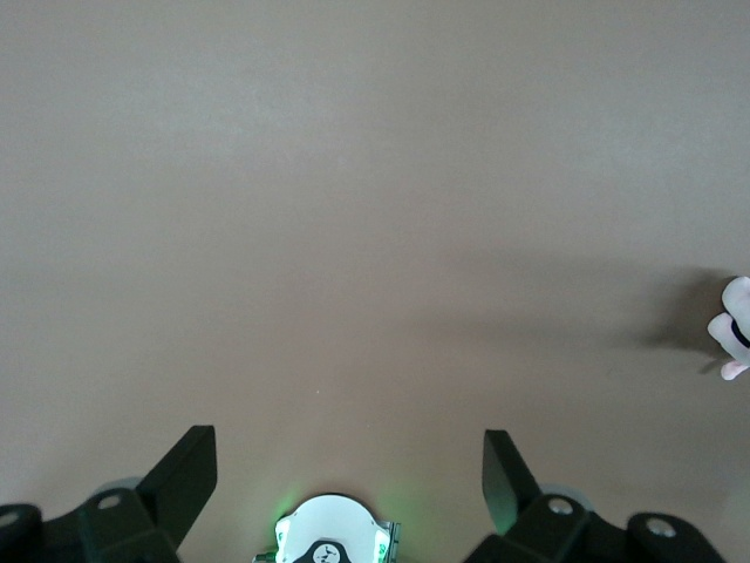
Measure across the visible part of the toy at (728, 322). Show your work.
Actual span ≈ 13.3 cm
Endpoints: (728, 283), (728, 379)
Span in the image = 379 − 283 = 96 px
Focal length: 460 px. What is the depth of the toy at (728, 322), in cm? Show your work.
Depth = focal length × actual span / span in the image = 460 × 13.3 / 96 = 63.7 cm
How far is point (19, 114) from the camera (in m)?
0.588
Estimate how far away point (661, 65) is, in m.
0.549
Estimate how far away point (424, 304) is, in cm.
62.5
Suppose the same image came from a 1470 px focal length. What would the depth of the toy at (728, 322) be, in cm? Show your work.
Depth = focal length × actual span / span in the image = 1470 × 13.3 / 96 = 203.7 cm
